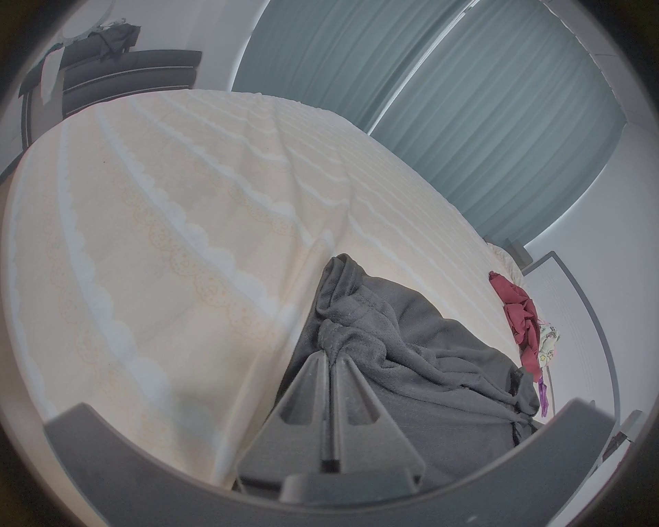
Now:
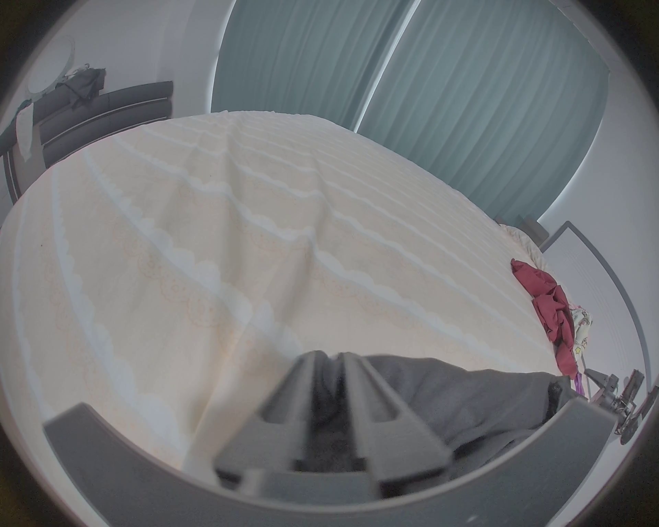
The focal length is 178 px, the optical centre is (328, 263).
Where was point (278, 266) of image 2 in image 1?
[325, 218]
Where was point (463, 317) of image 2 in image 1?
[440, 287]
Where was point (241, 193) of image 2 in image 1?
[293, 167]
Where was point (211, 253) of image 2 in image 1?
[283, 199]
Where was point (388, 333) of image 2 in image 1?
[390, 274]
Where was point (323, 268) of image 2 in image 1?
[352, 227]
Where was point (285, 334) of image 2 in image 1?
[333, 254]
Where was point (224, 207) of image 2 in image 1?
[286, 173]
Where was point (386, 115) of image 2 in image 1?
[400, 124]
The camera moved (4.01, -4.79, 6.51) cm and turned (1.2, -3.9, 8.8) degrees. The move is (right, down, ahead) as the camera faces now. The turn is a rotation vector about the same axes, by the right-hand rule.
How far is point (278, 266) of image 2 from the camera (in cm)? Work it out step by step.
In image 1: (325, 218)
Lens distortion: small
Without the rotation = (325, 218) rotated by (-1.2, 3.9, -8.8) degrees = (331, 222)
Parallax in x = 331 - 278 = 53 px
Pixels from centre = 331 - 328 = 3 px
Depth = (focal length × move right - pixels from centre × move ahead) / parallax = (178 × 4.01 - 3 × 6.51) / 53 = (713.78 - 19.53) / 53 = 694.25 / 53 = 13.1 cm
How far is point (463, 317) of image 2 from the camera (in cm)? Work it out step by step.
In image 1: (440, 287)
Lens distortion: too large to triangulate
Depth ≈ 16.9 cm
